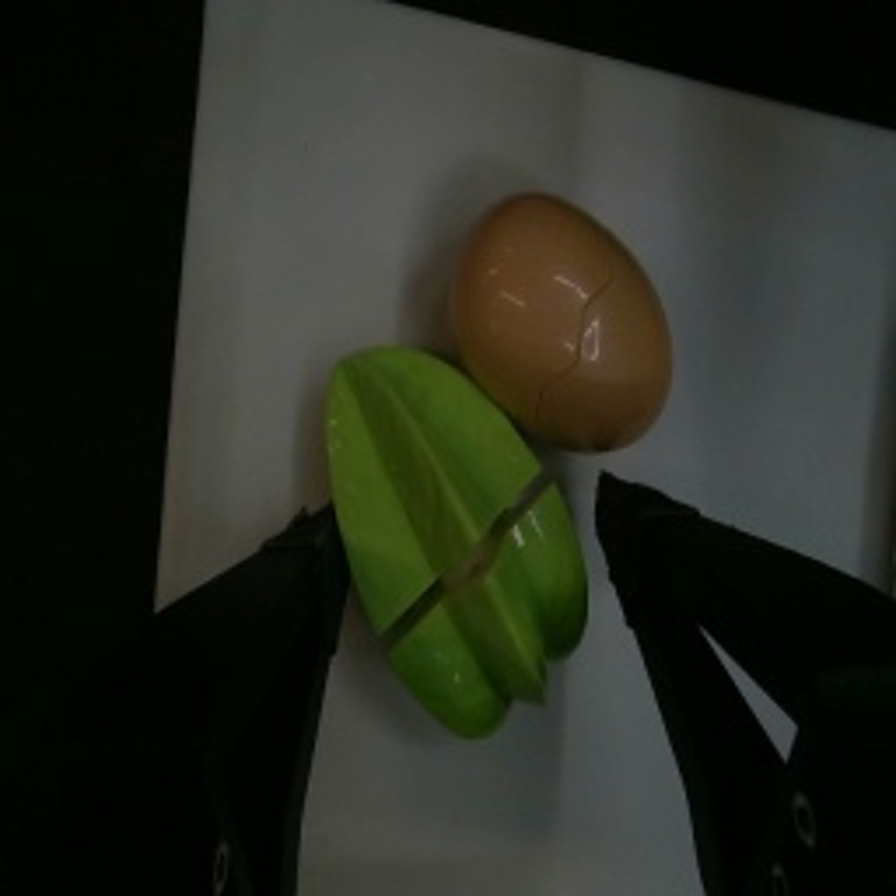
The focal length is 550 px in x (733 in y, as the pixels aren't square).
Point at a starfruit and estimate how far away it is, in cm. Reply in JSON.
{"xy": [467, 565], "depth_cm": 12.2}
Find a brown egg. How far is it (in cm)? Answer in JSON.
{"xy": [551, 316], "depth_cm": 12.9}
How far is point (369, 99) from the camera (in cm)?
16.7
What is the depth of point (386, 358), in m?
0.136
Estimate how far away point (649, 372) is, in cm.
13.3
